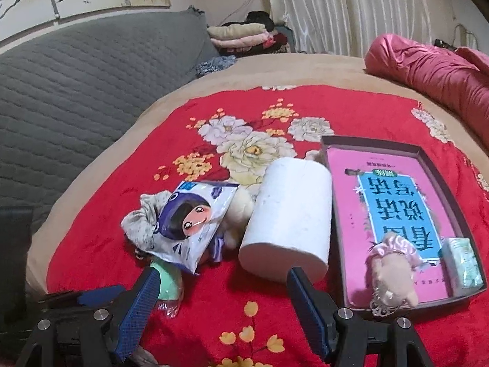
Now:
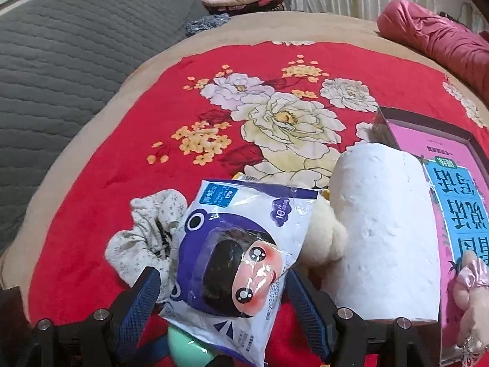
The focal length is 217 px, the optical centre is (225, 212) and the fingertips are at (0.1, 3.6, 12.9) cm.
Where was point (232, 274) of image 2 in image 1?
[184, 216]
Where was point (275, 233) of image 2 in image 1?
[211, 202]
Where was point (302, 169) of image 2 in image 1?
[254, 183]
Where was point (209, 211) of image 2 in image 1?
[180, 192]
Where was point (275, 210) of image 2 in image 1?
[213, 192]
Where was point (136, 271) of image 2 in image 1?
[138, 231]
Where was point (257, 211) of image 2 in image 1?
[205, 192]
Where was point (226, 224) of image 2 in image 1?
[187, 197]
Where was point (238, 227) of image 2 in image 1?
[193, 199]
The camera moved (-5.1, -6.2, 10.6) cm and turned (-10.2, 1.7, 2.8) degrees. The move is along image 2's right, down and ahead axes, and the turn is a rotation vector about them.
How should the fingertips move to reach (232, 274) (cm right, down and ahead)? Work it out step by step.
Same point in image 1: (184, 216)
Lens distortion: small
With the camera's turn undone = (184, 216) rotated by (10.2, -1.7, -2.8) degrees = (176, 179)
Shift in y = 179 - 274 = -95 px
Pixels from centre = 179 - 212 = -33 px
Depth = (focal length * move down - pixels from centre * move ahead) / shift = (217 * (-6.2) - (-33) * 10.6) / (-95) = (-1345.4 - (-349.8)) / (-95) = -995.6 / (-95) = 10.5 cm
Right of the camera = (x - centre x) * depth / focal length = (232 - 225) * 10.5 / 217 = 0.3 cm
Down from the camera = (y - centre y) * depth / focal length = (274 - 212) * 10.5 / 217 = 3.0 cm
Offset = (right, down, depth) - fingertips = (0.3, 3.0, 10.5) - (0.1, 3.6, 12.9) = (0.2, -0.6, -2.4) cm
Between the fingers? maybe
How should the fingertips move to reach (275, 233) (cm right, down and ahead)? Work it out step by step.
Same point in image 1: (211, 202)
Lens distortion: small
With the camera's turn undone = (211, 202) rotated by (10.2, -1.7, -2.8) degrees = (203, 163)
Shift in x = 203 - 275 = -72 px
Pixels from centre = 203 - 225 = -22 px
Depth = (focal length * move right - pixels from centre * move ahead) / shift = (217 * (-5.1) - (-22) * 10.6) / (-72) = (-1106.7 - (-233.2)) / (-72) = -873.5 / (-72) = 12.1 cm
Right of the camera = (x - centre x) * depth / focal length = (275 - 225) * 12.1 / 217 = 2.8 cm
Down from the camera = (y - centre y) * depth / focal length = (233 - 212) * 12.1 / 217 = 1.2 cm
Offset = (right, down, depth) - fingertips = (2.8, 1.2, 12.1) - (0.1, 3.6, 12.9) = (2.7, -2.4, -0.8) cm
Between the fingers? no
